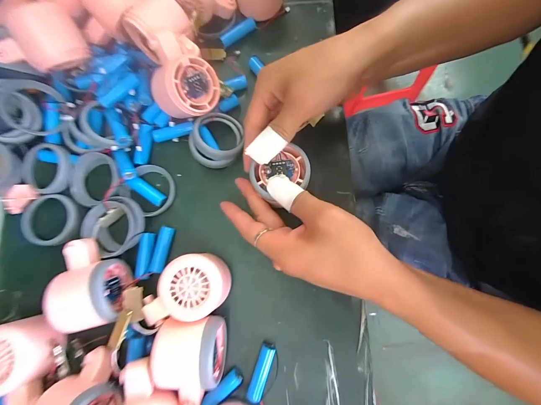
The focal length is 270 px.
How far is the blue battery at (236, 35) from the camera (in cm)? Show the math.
Opposite edges: (221, 43), (255, 21)
Physical size ≈ 5.1 cm
Size in pixels = √((255 − 221)² + (43 − 21)²) = 40 px
Distance = focal length × physical size / size in pixels = 270 × 5.1 / 40 = 34.4 cm
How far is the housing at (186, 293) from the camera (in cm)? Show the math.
Opposite edges: (146, 324), (227, 265)
Physical size ≈ 9.7 cm
Size in pixels = √((227 − 146)² + (324 − 265)²) = 100 px
Distance = focal length × physical size / size in pixels = 270 × 9.7 / 100 = 26.2 cm
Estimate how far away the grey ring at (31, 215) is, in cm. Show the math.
Opposite edges: (20, 220), (79, 220)
Physical size ≈ 6.7 cm
Size in pixels = 79 − 20 = 59 px
Distance = focal length × physical size / size in pixels = 270 × 6.7 / 59 = 30.7 cm
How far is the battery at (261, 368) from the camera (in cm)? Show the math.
Opposite edges: (271, 343), (251, 403)
Physical size ≈ 6.3 cm
Size in pixels = √((271 − 251)² + (403 − 343)²) = 63 px
Distance = focal length × physical size / size in pixels = 270 × 6.3 / 63 = 27.0 cm
